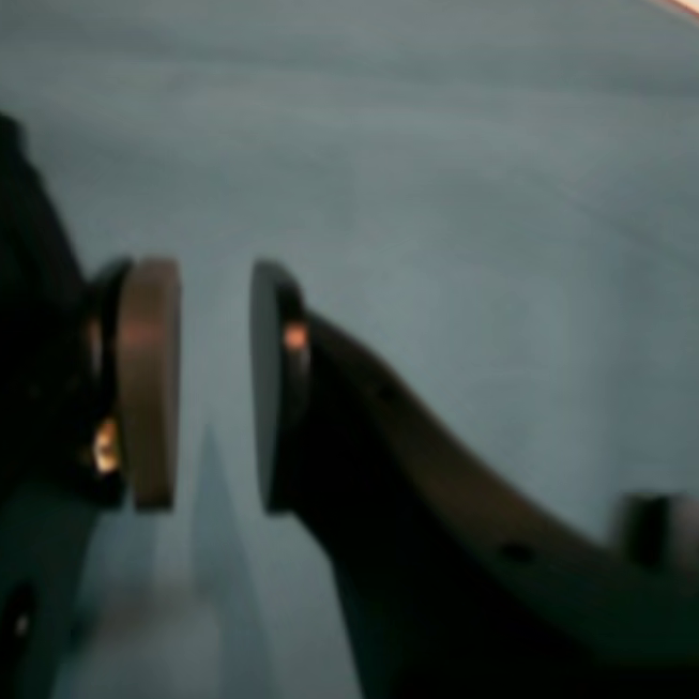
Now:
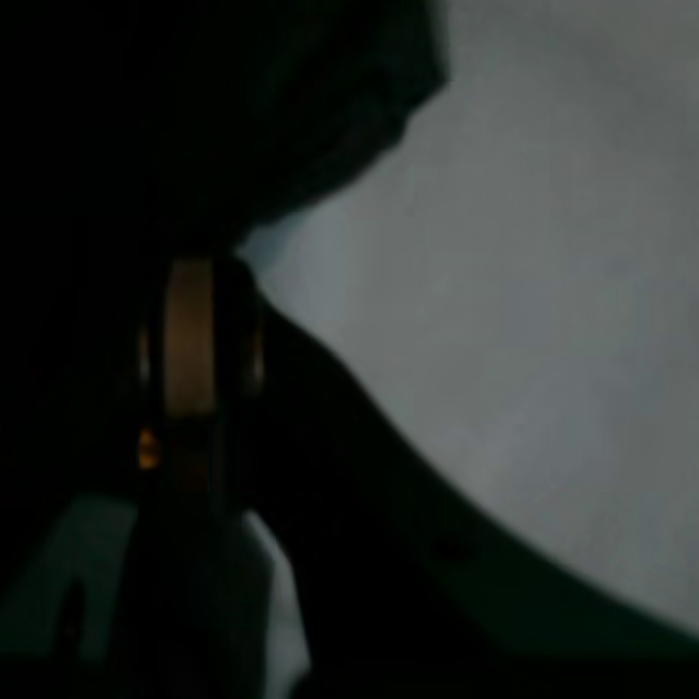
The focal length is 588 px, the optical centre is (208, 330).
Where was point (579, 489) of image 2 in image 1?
[273, 587]
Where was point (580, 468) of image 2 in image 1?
[262, 564]
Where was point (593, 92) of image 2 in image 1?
[97, 192]
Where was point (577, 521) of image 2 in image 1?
[287, 622]
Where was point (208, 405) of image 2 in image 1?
moved
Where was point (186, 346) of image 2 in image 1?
moved
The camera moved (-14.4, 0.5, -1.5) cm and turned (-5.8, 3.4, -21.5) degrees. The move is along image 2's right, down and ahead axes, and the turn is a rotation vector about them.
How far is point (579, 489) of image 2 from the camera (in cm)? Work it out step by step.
Same point in image 1: (273, 587)
Lens distortion: small
Without the rotation = (273, 587) rotated by (5.8, -3.4, 21.5) degrees = (153, 519)
Disparity in x = 153 - 579 = -426 px
Pixels from centre = 153 - 208 = -55 px
Depth = (focal length × move right - pixels from centre × move ahead) / disparity = (588 × (-14.4) - (-55) × (-1.5)) / (-426) = (-8467.2 - 82.5) / (-426) = -8549.7 / (-426) = 20.1 cm
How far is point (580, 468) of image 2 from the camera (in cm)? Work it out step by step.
Same point in image 1: (262, 564)
Lens distortion: small
Without the rotation = (262, 564) rotated by (5.8, -3.4, 21.5) degrees = (151, 496)
Disparity in x = 151 - 580 = -429 px
Pixels from centre = 151 - 208 = -57 px
Depth = (focal length × move right - pixels from centre × move ahead) / disparity = (588 × (-14.4) - (-57) × (-1.5)) / (-429) = (-8467.2 - 85.5) / (-429) = -8552.7 / (-429) = 19.9 cm
